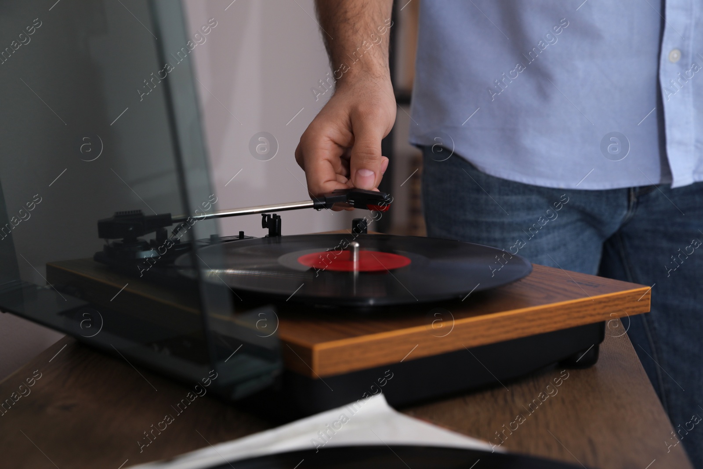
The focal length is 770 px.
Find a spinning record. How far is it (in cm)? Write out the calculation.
Location: (359, 270)
Edges: (176, 264), (530, 270)
Span in the image = √((530 − 176)² + (270 − 264)²) = 354 px
Real span ≈ 30.7 cm
Distance from the camera = focal length × real span / span in the image = 770 × 30.7 / 354 = 66.8 cm
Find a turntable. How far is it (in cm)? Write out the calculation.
Location: (355, 303)
Edges: (47, 269), (646, 311)
Span in the image = √((646 − 47)² + (311 − 269)²) = 600 px
Real span ≈ 46.2 cm
Distance from the camera = focal length × real span / span in the image = 770 × 46.2 / 600 = 59.3 cm
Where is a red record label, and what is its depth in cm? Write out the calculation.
Location: (347, 262)
Edges: (298, 261), (409, 261)
Span in the image = 409 − 298 = 111 px
Real span ≈ 10.3 cm
Distance from the camera = focal length × real span / span in the image = 770 × 10.3 / 111 = 71.5 cm
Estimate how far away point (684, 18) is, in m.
0.960
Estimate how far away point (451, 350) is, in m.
0.569
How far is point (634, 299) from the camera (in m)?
0.669
